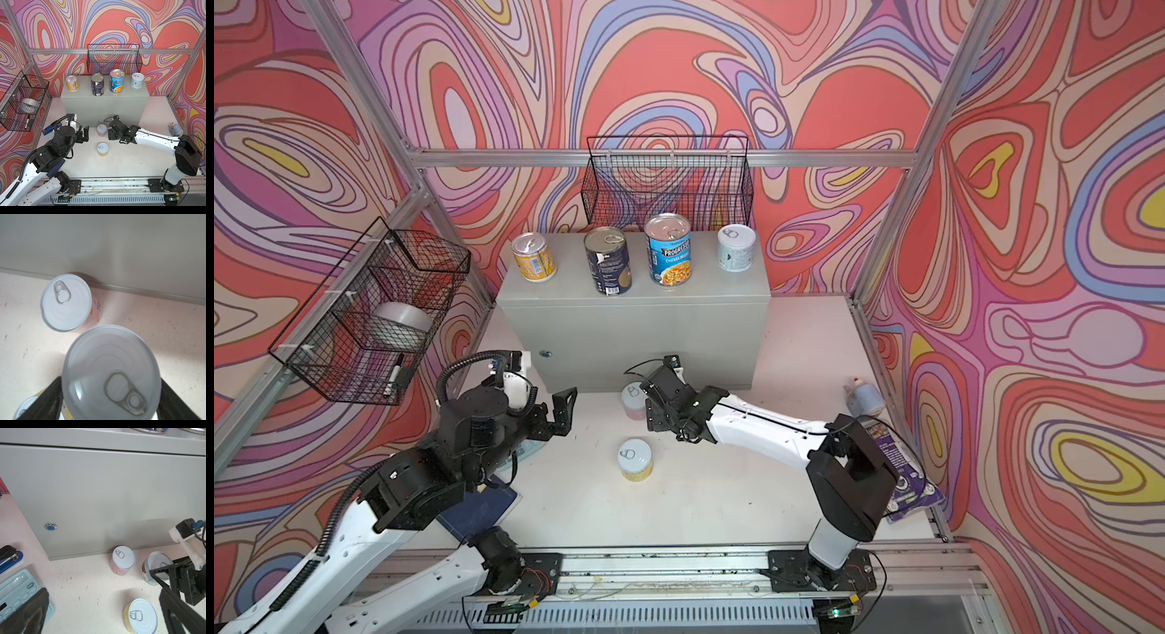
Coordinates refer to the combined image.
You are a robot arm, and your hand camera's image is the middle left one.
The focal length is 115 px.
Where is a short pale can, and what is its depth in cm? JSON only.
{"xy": [111, 370], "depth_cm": 8.6}
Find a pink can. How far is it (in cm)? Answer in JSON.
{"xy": [66, 303], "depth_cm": 15.6}
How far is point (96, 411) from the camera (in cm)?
8.1
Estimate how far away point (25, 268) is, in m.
0.206
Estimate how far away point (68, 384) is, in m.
0.085
